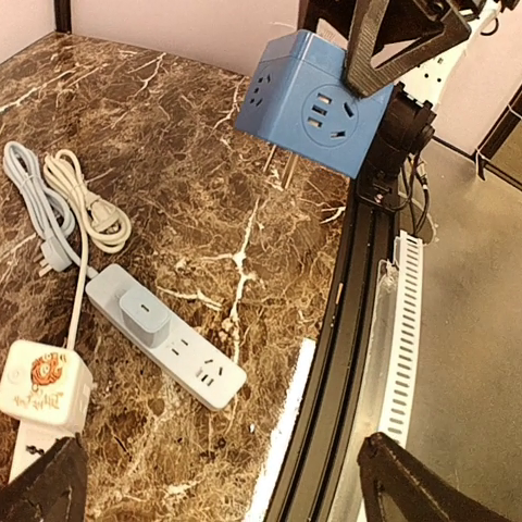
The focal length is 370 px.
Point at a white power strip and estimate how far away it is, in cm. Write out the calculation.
Pixel: (196, 363)
Endpoints: (148, 355), (180, 317)
Apparent size = √((180 − 148)² + (355 − 317)²) = 50 px
Physical size ≈ 4.6 cm
Distance from the camera = focal length × physical size ÷ apparent size = 370 × 4.6 ÷ 50 = 34.0 cm
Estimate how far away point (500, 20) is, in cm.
44.0
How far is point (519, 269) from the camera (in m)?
0.506
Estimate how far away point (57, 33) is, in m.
0.695
